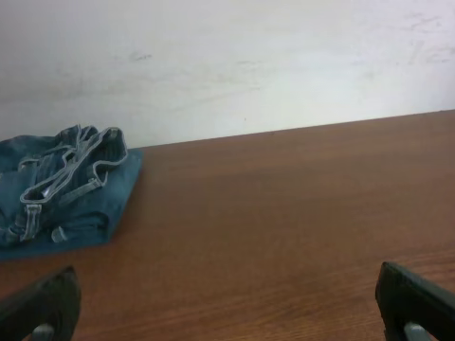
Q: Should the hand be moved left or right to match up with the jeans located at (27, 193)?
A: Pretty sure it's left.
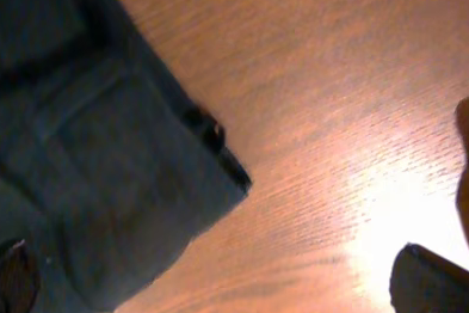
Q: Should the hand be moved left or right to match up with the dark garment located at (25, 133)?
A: Pretty sure it's left.
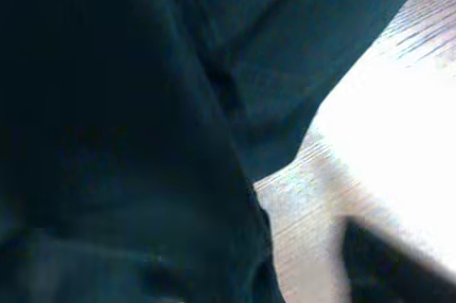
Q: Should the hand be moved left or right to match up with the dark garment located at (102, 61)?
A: Pretty sure it's left.
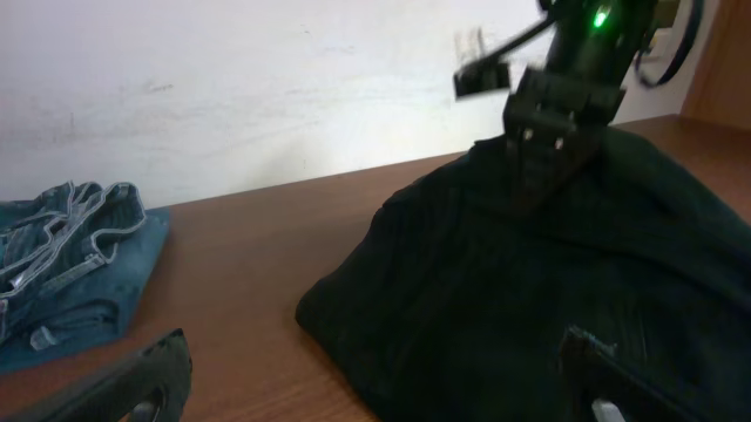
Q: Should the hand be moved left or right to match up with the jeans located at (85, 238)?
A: Pretty sure it's left.
